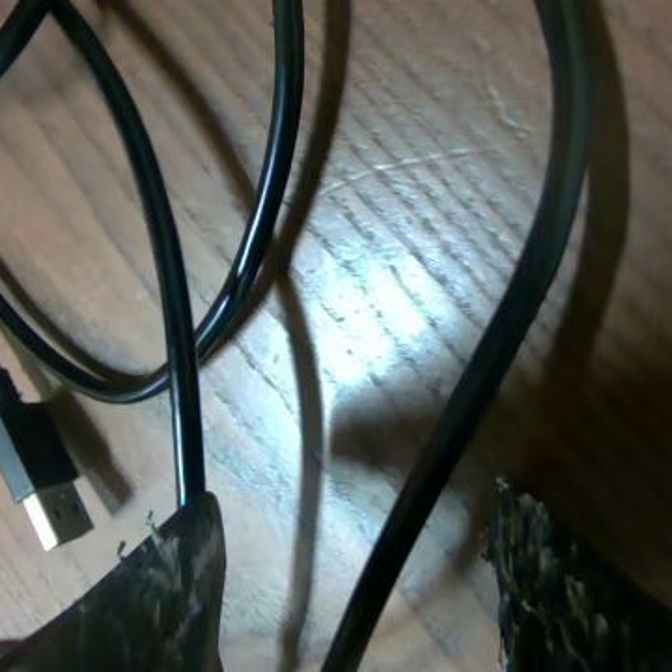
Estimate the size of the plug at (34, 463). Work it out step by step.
True size ≈ 3.6 cm
Opposite edges: (2, 397), (72, 538)
Apparent size = sqrt((72 - 2)^2 + (538 - 397)^2) = 157 px
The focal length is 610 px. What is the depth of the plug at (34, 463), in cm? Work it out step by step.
Distance = focal length * true size / apparent size = 610 * 3.6 / 157 = 14.0 cm
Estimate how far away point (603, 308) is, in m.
0.083
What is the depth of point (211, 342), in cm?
11.4
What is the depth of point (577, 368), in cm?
8.7
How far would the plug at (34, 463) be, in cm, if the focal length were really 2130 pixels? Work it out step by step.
Distance = focal length * true size / apparent size = 2130 * 3.6 / 157 = 48.8 cm
